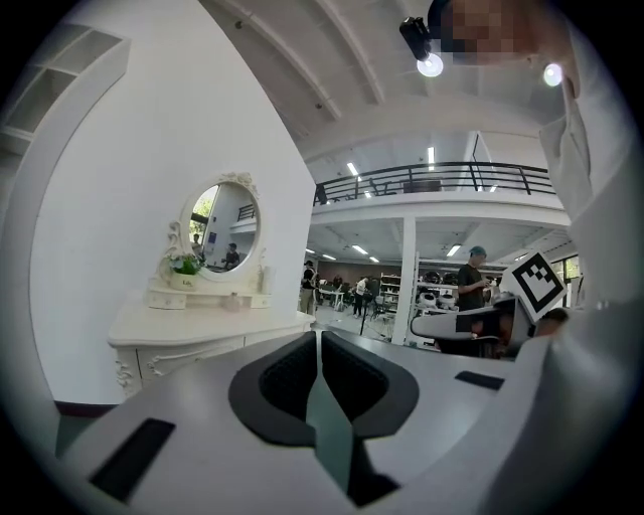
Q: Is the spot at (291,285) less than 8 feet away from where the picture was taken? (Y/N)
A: Y
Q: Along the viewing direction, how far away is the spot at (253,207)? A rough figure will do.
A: 3 feet
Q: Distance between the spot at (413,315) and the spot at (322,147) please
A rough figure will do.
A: 17 feet
